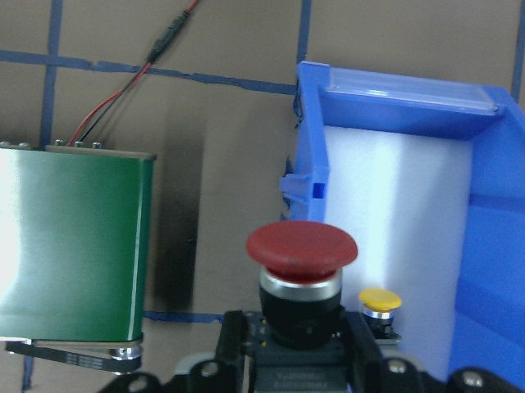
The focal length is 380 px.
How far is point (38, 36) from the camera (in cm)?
35.2
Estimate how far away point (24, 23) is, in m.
0.350
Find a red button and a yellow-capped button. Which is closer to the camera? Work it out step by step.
Red button: at (301, 251), depth ≈ 12.9 cm
Yellow-capped button: at (381, 300), depth ≈ 34.4 cm
Comparison: 12.9 < 34.4
Answer: red button
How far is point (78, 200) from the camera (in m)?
0.301
